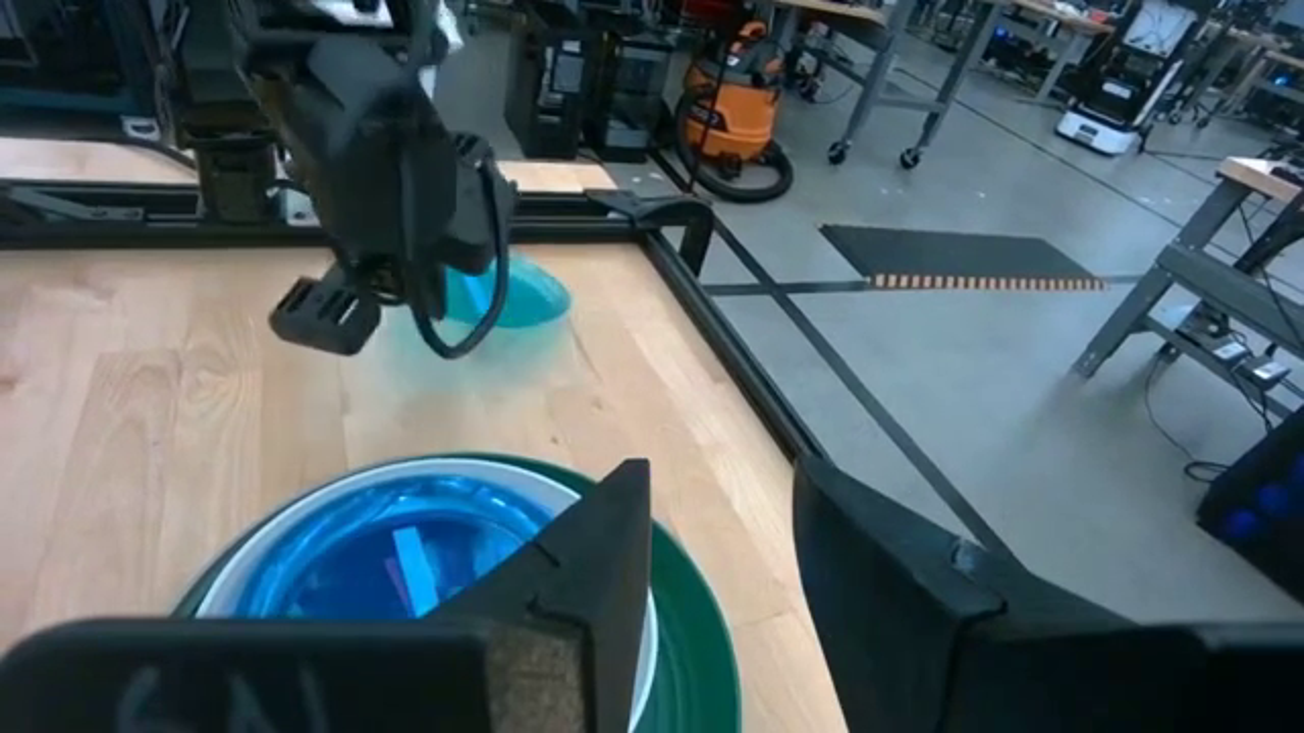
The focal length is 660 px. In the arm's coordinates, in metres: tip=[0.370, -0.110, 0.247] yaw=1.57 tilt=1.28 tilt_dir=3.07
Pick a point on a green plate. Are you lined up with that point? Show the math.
Green plate: at (695, 703)
Where the gripper would land if lowered straight down: below the image
Offset right in the image ≈ 0.054 m
Offset up in the image ≈ 0.072 m
Image right, in the arm's axes = (cos(yaw), sin(yaw)) = (cos(1.57), sin(1.57)) = (0.001, 1.000)
Image up, in the arm's axes = (-sin(yaw), cos(yaw)) = (-1.000, 0.001)
Move = offset right × image right + offset up × image up = 0.054 × (0.001, 1.000) + 0.072 × (-1.000, 0.001) = (-0.072, 0.054) m
Goal = tip + move = (0.370, -0.110) + (-0.072, 0.054) = (0.298, -0.056) m
Distance to move = √((-0.072)² + 0.054²) = 0.090 m
Lined up (within 0.02 m)? 0.090 ≥ 0.02, so no
